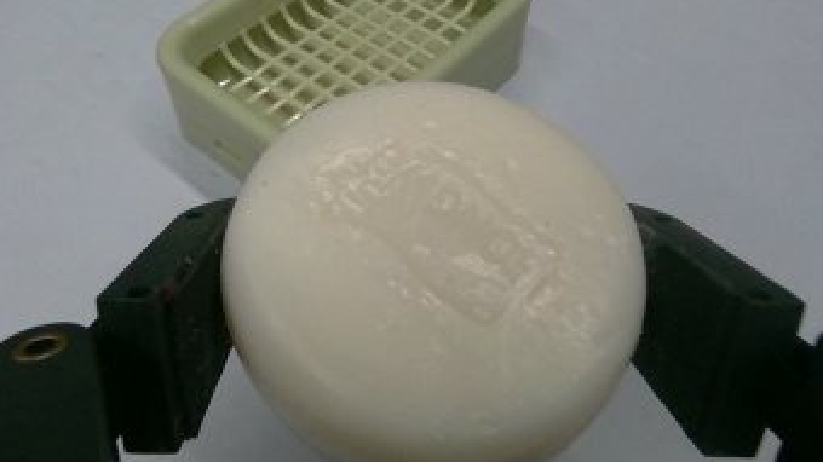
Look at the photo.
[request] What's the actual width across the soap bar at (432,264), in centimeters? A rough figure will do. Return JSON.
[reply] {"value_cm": 6}
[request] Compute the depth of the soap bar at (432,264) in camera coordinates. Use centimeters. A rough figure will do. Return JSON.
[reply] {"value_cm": 7}
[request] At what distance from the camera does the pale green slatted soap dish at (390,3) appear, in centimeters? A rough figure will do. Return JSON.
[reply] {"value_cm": 21}
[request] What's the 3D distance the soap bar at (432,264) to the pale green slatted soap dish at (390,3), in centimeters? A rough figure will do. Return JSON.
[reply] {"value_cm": 16}
